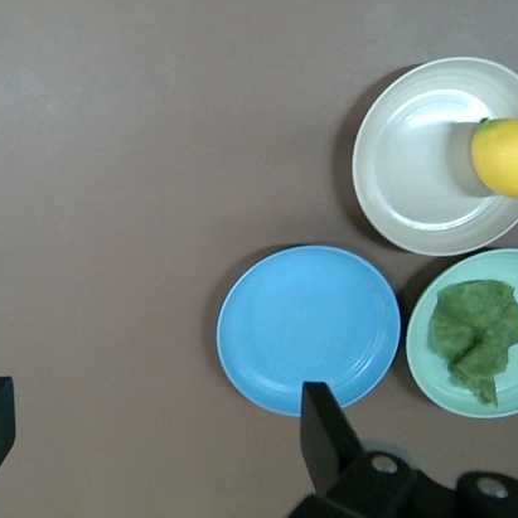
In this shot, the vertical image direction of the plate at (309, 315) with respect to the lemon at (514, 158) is down.
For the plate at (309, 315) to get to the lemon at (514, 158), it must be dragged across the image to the right.
